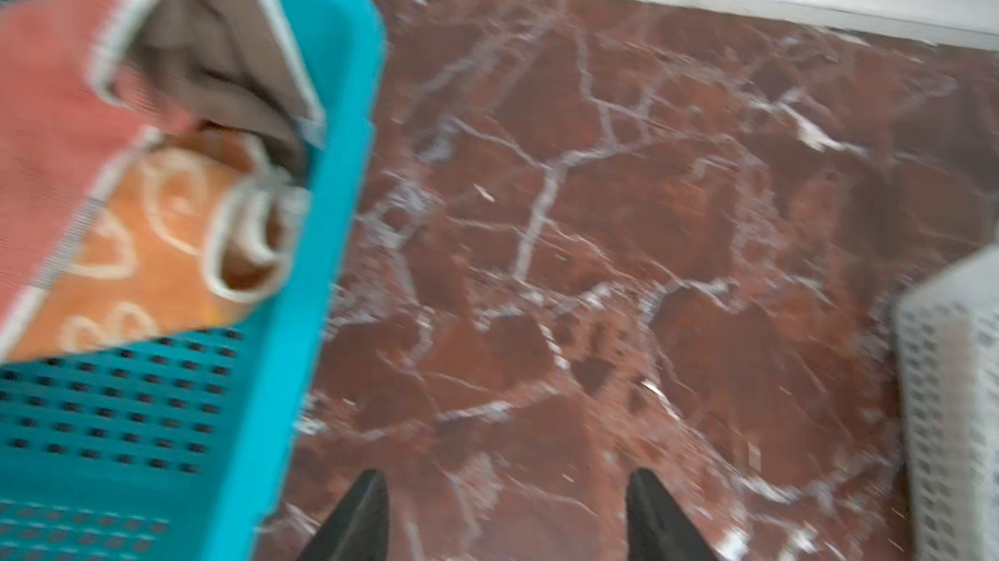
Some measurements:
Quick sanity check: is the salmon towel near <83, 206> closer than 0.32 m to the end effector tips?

Yes

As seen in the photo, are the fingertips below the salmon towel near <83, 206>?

Yes

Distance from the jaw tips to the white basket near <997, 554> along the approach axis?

95 mm

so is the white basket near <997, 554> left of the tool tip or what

No

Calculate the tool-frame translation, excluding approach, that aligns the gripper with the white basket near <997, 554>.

271 mm to the right / 181 mm down

